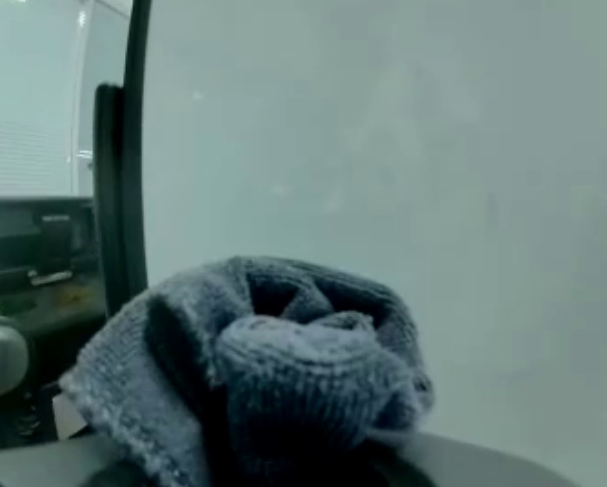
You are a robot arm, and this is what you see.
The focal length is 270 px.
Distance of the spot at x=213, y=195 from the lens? 151 mm
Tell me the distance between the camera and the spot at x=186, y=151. 153 mm
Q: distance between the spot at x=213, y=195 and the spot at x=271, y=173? 37 mm
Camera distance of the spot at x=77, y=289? 513 mm
